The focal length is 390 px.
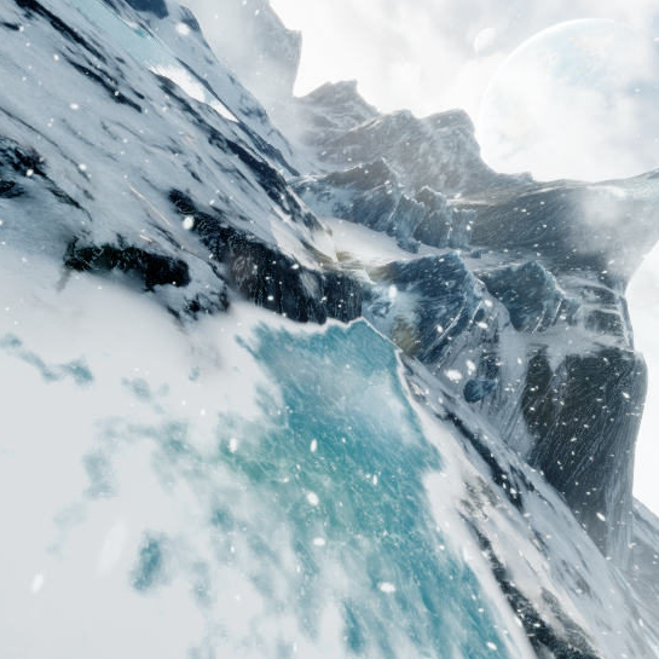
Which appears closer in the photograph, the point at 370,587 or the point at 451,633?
the point at 370,587

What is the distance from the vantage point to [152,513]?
4731mm

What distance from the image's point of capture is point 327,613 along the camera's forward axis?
5679 mm

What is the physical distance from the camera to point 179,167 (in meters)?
12.5

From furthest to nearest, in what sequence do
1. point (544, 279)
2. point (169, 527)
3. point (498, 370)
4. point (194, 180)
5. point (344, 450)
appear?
point (544, 279)
point (498, 370)
point (194, 180)
point (344, 450)
point (169, 527)

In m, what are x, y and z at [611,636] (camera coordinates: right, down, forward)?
(9.65, 10.45, 13.73)

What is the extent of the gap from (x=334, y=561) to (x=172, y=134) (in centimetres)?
1563

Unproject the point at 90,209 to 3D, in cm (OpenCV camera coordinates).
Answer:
(-437, -221, 701)

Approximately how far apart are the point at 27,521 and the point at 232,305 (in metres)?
6.13

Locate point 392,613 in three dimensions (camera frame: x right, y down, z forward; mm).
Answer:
(1052, 4697, 6698)

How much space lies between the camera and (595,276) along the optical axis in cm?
3693

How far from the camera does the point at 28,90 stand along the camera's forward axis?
865 cm

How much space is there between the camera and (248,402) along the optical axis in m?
7.48

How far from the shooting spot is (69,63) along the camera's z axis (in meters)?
11.5

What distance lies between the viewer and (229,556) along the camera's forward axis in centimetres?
512

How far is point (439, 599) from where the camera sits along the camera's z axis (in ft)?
26.3

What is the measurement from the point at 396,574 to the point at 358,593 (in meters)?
1.38

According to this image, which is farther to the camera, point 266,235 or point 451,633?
point 266,235

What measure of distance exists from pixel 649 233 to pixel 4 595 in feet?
194

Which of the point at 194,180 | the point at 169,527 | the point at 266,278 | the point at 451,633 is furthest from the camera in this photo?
the point at 194,180

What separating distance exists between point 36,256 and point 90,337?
4.75ft

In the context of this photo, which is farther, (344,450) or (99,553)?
(344,450)

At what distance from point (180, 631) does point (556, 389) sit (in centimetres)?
2779
